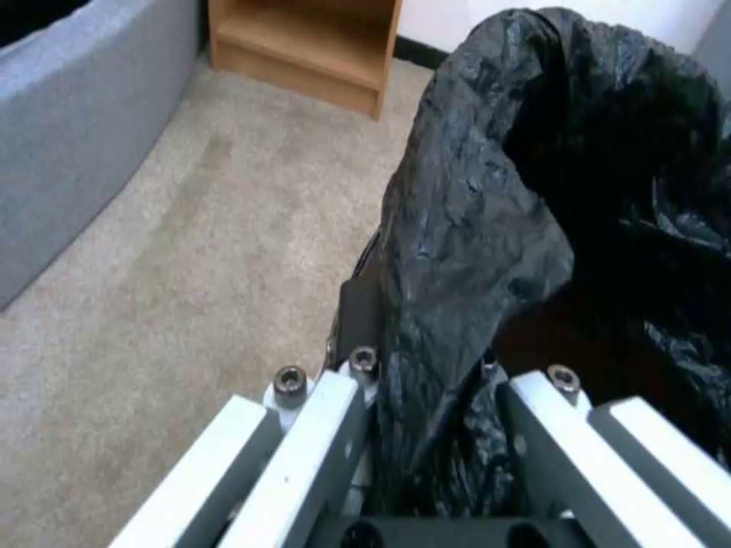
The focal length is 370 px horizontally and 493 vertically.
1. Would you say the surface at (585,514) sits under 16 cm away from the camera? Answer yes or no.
Yes
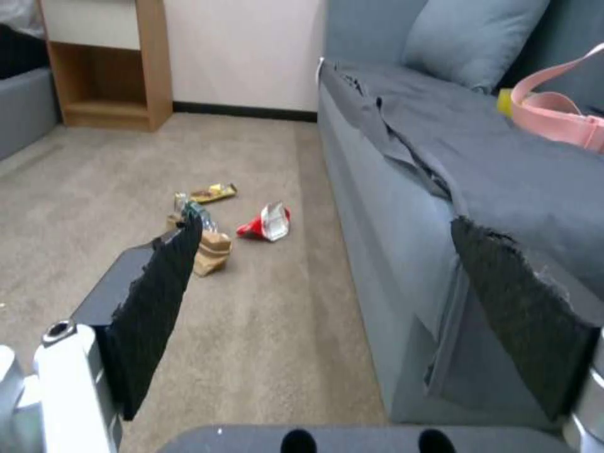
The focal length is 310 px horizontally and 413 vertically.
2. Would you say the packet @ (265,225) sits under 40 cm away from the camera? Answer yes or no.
No
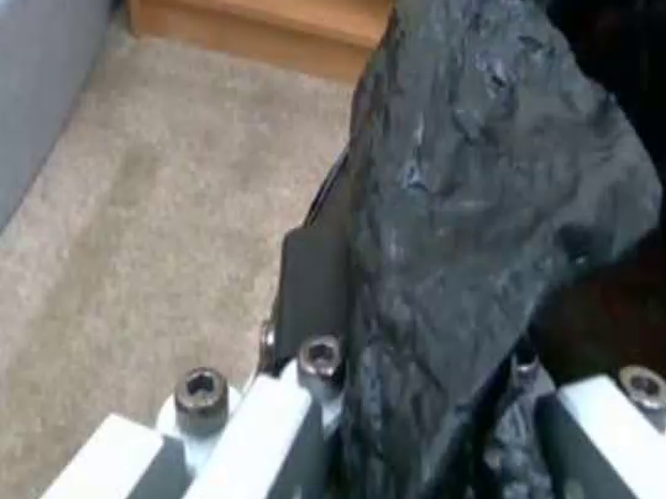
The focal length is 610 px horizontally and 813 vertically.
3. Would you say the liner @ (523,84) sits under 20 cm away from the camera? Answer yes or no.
Yes
